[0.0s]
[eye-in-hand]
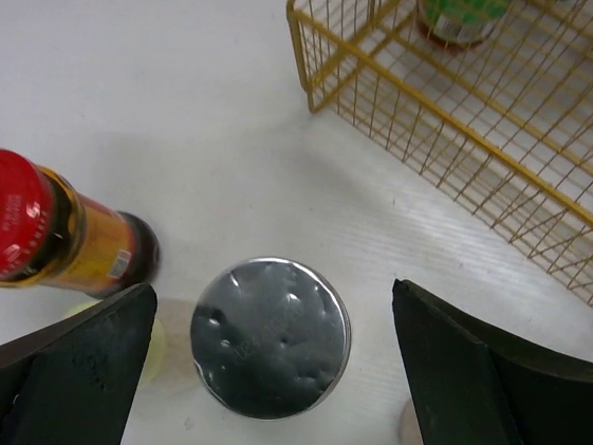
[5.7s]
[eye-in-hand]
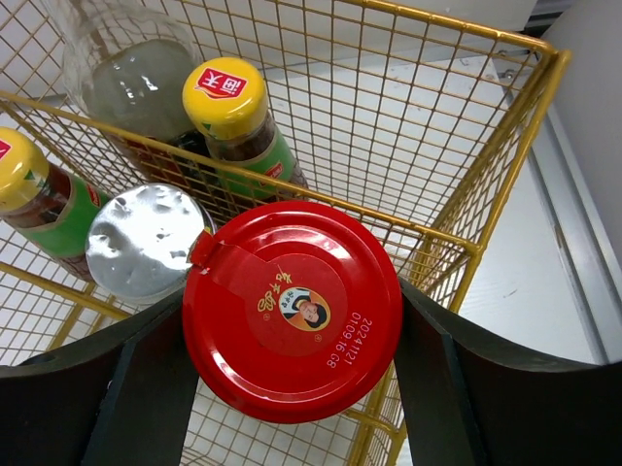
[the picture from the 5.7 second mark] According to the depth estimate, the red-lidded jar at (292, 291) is 11.2 cm from the camera.
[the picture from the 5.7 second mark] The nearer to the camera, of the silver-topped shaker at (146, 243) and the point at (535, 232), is the silver-topped shaker at (146, 243).
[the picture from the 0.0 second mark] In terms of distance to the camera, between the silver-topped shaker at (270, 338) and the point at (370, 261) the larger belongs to the point at (370, 261).
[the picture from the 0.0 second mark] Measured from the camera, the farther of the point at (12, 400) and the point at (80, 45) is the point at (80, 45).
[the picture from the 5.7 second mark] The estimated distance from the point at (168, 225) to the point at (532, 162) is 37.7 cm.
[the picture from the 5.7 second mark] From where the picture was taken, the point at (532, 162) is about 39.9 cm away.
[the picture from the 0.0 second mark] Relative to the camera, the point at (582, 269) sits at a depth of 28.0 cm.
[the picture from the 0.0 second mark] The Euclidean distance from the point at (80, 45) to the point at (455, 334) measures 41.0 cm.
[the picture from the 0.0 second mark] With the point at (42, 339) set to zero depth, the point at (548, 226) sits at 19.9 cm.
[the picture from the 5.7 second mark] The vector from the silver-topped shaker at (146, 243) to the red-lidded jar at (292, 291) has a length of 9.5 cm.
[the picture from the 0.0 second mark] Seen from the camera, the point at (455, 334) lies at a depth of 9.4 cm.
